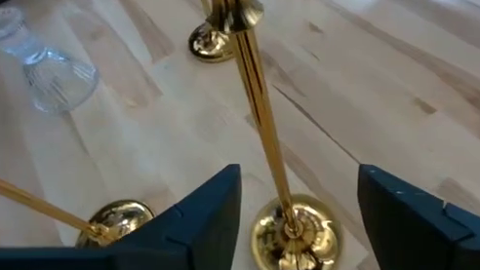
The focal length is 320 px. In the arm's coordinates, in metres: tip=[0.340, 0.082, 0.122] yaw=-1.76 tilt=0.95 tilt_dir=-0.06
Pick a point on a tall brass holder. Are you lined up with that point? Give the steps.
Tall brass holder: pixel (296, 227)
Where the gripper would land if lowered straight down: (326, 256)
Gap right in the image ≈ -0.018 m
Gap up in the image ≈ 0.015 m
Image right, in the arm's axes = (cos(yaw), sin(yaw)) = (cos(-1.76), sin(-1.76)) = (-0.188, -0.982)
Image up, in the arm's axes = (-sin(yaw), cos(yaw)) = (0.982, -0.188)
Move = gap right * image right + gap up * image up = -0.018 * (-0.188, -0.982) + 0.015 * (0.982, -0.188) = (0.018, 0.015) m
Target = tip + move = (0.340, 0.082) + (0.018, 0.015) = (0.358, 0.097) m
Length of the move = sqrt(0.018^2 + 0.015^2) = 0.023 m
Lined up (within 0.02 m)? 0.023 >= 0.02, so no
